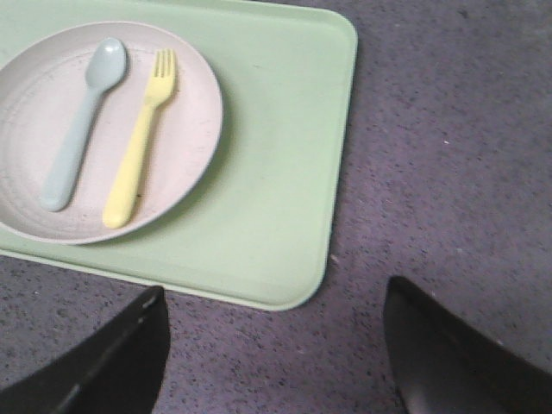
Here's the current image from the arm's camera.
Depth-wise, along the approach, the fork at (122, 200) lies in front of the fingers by 0.190 metres.
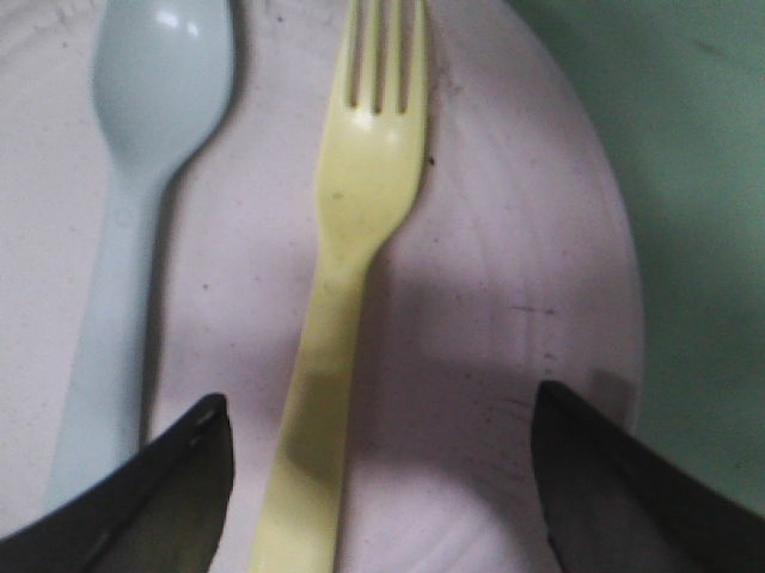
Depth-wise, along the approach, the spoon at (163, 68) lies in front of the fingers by 0.043 metres.
